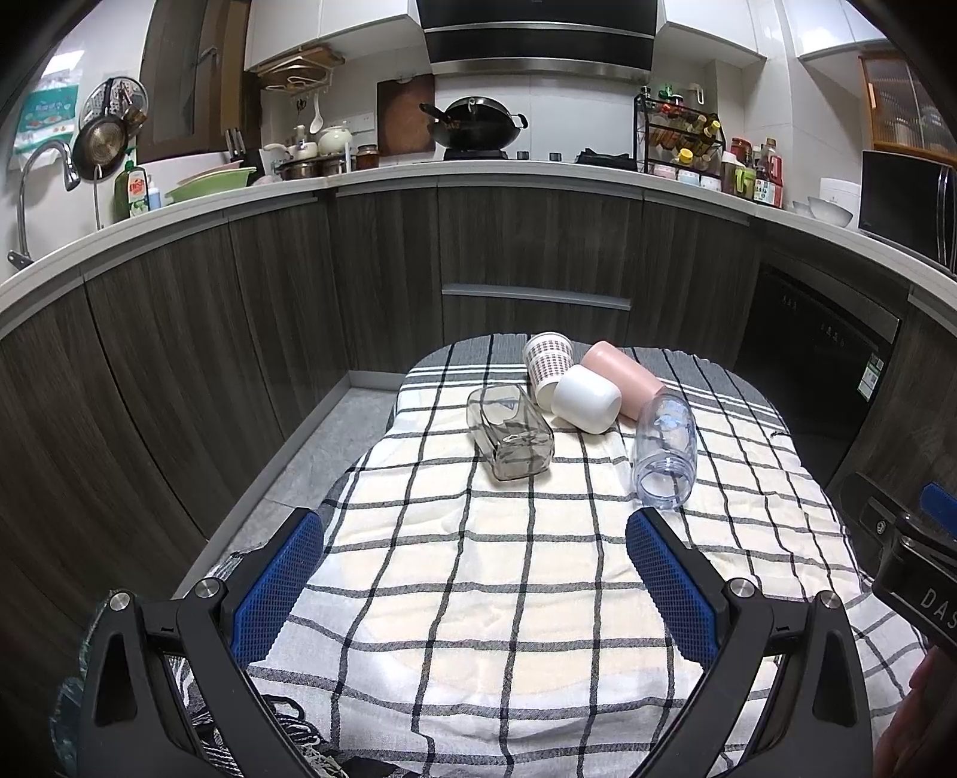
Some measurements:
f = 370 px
To narrow the gap between the wok at (473, 122) and the pink cup at (636, 382) by nudging only the pink cup at (636, 382), which side of the pink cup at (636, 382) do you touch, left or right, in the camera's view? -> right
Pushing a blind up over this picture from the bottom, which disappears first: the wok at (473, 122) or the pink cup at (636, 382)? -> the pink cup
If the robot collected items in top-down order as shown in the photo, which of the wok at (473, 122) or the pink cup at (636, 382) would be collected later? -> the pink cup
